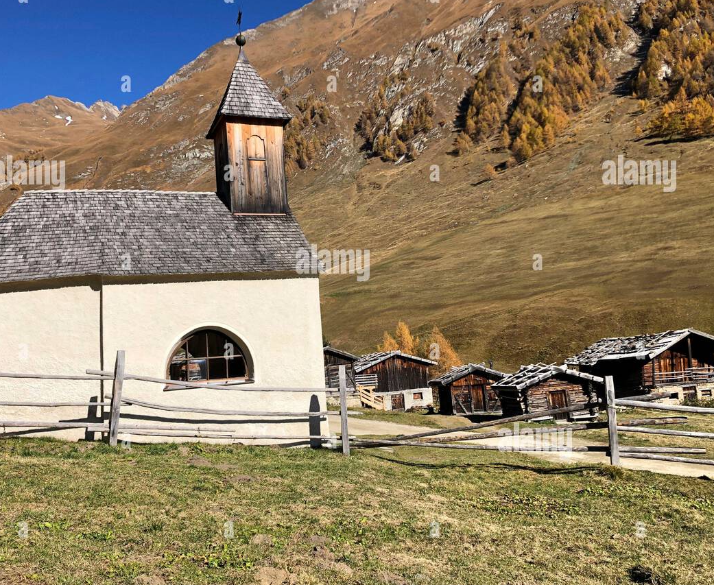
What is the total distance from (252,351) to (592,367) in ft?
110

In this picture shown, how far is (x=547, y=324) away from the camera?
2346 inches

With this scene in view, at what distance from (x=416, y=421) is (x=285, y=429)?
1423 centimetres

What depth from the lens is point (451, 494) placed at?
10179 millimetres

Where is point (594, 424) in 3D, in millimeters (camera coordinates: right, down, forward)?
(4960, 2761, 12435)

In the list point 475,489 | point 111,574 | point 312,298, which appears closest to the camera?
point 111,574

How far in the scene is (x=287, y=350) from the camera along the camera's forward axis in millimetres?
16284

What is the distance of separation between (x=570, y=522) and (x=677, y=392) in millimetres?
23704

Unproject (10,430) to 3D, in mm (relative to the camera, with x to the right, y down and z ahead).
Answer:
(-8270, 3292, 13576)

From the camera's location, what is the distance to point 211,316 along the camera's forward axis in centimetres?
1570

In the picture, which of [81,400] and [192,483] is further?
[81,400]

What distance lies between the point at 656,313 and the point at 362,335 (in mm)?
32516

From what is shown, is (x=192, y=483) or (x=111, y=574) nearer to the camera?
(x=111, y=574)

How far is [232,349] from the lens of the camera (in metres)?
16.2

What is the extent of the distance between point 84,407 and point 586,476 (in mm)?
11522

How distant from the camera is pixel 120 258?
15159 millimetres

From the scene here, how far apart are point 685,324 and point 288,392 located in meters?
48.4

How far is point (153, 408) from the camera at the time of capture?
46.7ft

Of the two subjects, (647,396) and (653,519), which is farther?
(647,396)

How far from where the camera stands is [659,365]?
40.1 metres

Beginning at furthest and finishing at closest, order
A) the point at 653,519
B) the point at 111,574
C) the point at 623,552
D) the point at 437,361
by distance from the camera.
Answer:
the point at 437,361, the point at 653,519, the point at 623,552, the point at 111,574

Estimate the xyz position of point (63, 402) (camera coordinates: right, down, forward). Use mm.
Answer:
(-7093, 2668, 13793)

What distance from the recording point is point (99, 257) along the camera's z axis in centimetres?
1504
